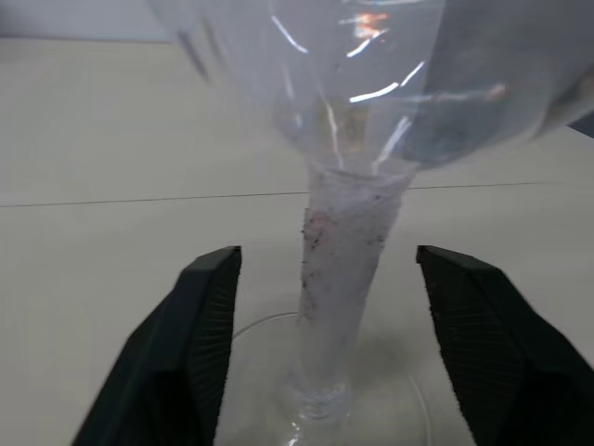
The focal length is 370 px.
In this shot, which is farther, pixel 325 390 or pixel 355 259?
pixel 325 390

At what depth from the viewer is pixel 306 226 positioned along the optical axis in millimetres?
80

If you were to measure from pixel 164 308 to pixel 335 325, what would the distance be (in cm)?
4.3

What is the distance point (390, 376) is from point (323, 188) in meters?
0.080

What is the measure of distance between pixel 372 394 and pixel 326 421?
0.019 m

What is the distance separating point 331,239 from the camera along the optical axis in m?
0.078

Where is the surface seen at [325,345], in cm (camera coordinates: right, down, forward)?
(0.9, 3.3, 9.8)

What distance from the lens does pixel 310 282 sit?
0.280 feet

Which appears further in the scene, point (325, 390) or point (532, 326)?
point (325, 390)

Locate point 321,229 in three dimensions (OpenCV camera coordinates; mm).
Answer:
(6, 1, 77)

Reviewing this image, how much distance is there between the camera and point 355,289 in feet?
0.282

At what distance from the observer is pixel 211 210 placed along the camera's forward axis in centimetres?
20.4

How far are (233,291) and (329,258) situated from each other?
2.6 centimetres

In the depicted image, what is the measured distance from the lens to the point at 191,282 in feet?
0.246

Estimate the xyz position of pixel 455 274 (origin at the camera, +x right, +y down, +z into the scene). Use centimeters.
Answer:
(3.6, 1.1, 7.9)

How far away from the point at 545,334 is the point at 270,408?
0.268 feet

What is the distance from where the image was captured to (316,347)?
0.100 m

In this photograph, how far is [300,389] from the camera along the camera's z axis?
118 millimetres

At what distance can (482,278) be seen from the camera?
74 millimetres

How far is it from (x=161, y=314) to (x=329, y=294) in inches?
1.49

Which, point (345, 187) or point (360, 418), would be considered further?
point (360, 418)
